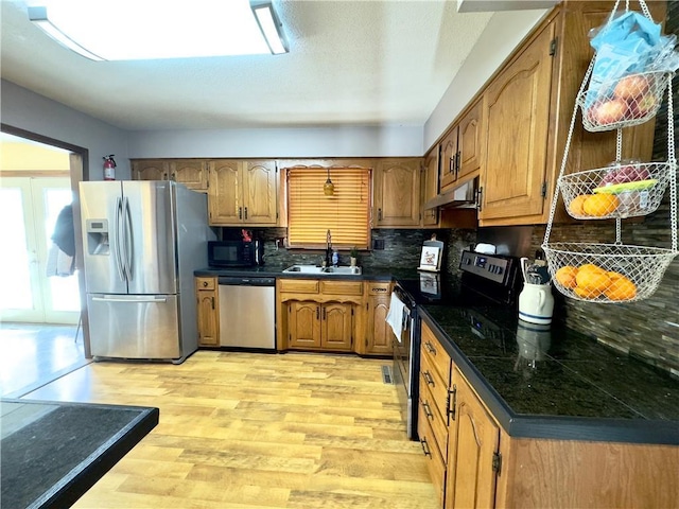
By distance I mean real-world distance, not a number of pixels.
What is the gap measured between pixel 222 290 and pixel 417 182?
241 centimetres

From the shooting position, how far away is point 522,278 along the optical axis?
1.66m

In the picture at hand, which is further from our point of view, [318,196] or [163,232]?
[318,196]

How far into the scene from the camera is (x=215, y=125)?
3.14 meters

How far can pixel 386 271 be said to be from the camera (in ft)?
10.2

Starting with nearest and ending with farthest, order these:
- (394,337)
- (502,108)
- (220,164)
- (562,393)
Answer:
1. (562,393)
2. (502,108)
3. (394,337)
4. (220,164)

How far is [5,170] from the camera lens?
144 inches

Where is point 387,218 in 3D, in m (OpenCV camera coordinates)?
(0.54, -0.40, 3.14)

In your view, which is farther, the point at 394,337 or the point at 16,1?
the point at 394,337

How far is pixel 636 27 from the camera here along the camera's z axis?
763 mm

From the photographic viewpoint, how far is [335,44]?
1.72 m

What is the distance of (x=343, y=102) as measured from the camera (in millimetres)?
2535

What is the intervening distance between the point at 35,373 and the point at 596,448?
13.1 ft

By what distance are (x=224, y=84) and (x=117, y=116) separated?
152cm

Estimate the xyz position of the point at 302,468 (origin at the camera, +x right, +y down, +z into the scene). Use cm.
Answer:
(-21, 121, 159)

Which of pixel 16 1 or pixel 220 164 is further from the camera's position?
pixel 220 164

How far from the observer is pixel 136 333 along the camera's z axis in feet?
9.18

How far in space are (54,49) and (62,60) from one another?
5.7 inches

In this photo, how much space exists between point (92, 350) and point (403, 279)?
10.4 ft

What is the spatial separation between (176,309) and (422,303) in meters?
2.38

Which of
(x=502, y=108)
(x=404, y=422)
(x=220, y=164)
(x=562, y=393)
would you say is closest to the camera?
(x=562, y=393)

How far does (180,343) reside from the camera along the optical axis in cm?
281

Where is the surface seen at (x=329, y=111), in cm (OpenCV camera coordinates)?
(-10, -139, 275)
